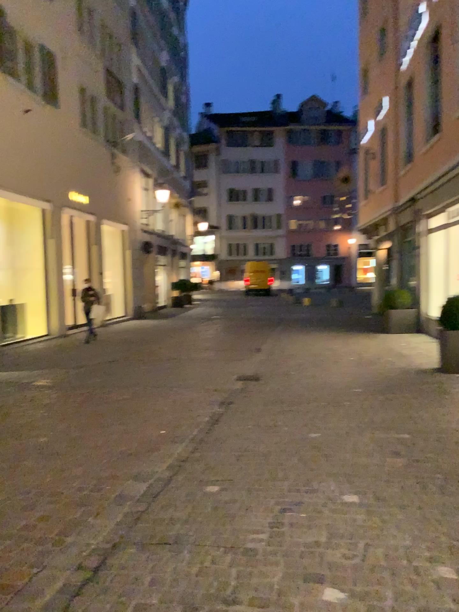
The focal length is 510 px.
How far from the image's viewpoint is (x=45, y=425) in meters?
4.74

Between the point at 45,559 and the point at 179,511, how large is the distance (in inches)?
31.0

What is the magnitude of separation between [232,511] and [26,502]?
4.26 feet

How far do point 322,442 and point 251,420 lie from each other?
0.93m

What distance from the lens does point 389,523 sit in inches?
107

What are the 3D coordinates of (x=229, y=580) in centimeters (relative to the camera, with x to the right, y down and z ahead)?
(0, 125, 226)

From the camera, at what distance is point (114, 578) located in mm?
2334

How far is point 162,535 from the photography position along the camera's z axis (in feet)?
8.93

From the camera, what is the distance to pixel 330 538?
8.54 feet

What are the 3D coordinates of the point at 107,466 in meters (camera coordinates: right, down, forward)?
(-0.90, 1.24, 3.76)

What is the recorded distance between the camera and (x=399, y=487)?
3156 millimetres

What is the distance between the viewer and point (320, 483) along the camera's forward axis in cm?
331

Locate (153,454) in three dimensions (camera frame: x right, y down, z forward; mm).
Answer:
(-599, 1228, 4016)

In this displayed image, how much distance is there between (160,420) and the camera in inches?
195

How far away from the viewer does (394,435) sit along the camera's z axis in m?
4.14
